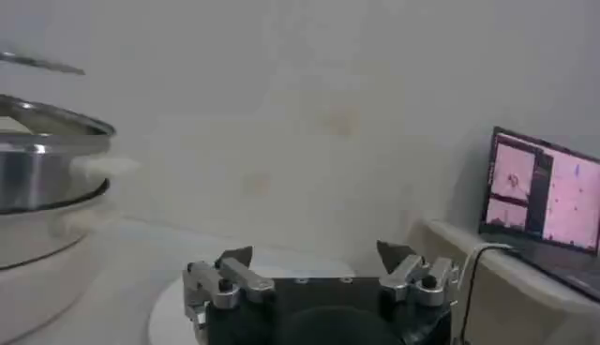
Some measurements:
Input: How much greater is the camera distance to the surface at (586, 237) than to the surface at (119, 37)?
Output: 15.1 cm
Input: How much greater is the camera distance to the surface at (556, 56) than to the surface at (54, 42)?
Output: 17.1 cm
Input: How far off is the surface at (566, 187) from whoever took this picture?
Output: 75.2 cm
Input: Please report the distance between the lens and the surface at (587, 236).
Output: 75.6 cm
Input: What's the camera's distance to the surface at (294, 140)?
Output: 68.8 cm
